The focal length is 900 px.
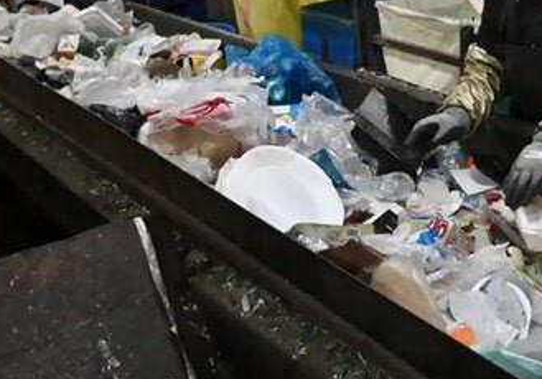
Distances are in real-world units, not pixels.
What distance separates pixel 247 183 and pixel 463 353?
81 centimetres

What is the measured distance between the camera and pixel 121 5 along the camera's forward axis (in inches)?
140

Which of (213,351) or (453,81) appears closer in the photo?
(213,351)

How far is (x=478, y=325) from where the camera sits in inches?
53.7

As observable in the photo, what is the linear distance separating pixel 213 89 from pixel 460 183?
76cm

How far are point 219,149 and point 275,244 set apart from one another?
24.3 inches

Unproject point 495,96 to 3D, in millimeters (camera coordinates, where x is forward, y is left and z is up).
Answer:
(2270, -577, 239)

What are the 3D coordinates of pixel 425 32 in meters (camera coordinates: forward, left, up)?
(3.62, -0.64, 0.65)

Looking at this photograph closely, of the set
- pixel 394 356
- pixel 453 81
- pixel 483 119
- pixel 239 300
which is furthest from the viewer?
pixel 453 81

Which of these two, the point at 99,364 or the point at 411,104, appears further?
the point at 411,104

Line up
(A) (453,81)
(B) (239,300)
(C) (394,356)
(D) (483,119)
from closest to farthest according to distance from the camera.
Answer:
(C) (394,356) < (B) (239,300) < (D) (483,119) < (A) (453,81)

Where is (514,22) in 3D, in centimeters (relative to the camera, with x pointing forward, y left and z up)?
(225, -63, 43)

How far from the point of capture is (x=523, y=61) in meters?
2.25

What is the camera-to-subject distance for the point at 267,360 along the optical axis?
1.41 metres

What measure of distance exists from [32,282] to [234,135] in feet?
2.47

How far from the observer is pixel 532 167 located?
1.67 metres

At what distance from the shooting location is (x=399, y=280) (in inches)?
56.0

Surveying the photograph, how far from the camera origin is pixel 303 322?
4.65 ft

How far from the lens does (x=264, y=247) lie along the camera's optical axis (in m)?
1.53

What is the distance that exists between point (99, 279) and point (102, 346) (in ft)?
0.39

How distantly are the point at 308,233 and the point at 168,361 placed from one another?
1.13 ft

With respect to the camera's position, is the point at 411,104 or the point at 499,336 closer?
the point at 499,336

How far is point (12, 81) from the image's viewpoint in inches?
102
